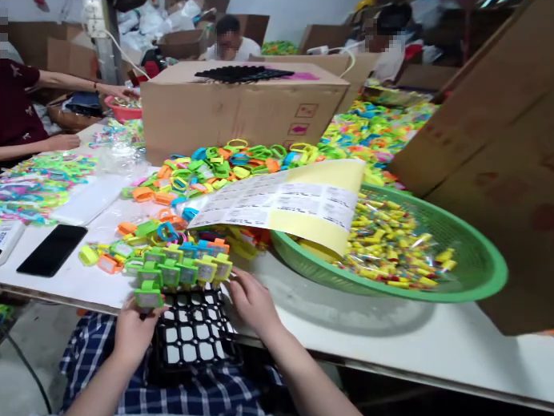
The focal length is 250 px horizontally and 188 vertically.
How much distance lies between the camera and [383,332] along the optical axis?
0.506 m

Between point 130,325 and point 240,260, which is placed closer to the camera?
point 130,325

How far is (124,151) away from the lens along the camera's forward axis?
0.662 metres

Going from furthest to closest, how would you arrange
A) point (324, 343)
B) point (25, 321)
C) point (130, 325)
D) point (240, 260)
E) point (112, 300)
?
point (25, 321), point (240, 260), point (324, 343), point (112, 300), point (130, 325)

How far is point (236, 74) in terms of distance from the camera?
0.658m

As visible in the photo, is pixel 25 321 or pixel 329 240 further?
pixel 25 321

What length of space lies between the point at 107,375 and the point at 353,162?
2.281 ft

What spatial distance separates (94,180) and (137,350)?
0.616 m

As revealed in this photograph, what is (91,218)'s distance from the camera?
0.493 metres

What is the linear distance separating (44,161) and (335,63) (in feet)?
4.443

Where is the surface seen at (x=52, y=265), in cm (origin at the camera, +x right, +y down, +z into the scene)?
(-42.2, 15.2, 36.9)

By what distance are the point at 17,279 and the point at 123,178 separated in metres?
0.463

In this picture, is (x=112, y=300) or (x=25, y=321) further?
(x=25, y=321)

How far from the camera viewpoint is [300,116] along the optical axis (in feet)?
2.469

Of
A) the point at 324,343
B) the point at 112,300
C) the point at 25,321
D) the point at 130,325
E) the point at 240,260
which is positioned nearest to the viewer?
the point at 130,325

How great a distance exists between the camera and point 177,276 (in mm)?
347

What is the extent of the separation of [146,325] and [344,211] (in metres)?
0.434

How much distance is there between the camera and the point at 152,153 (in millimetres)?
732

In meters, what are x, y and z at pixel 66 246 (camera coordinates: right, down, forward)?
(-0.425, 0.110, 0.408)

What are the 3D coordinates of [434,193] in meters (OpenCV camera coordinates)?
(0.358, -0.045, 0.838)

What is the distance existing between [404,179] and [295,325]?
0.698 meters

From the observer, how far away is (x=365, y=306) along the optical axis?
55.2 cm

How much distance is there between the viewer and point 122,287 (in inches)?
15.30
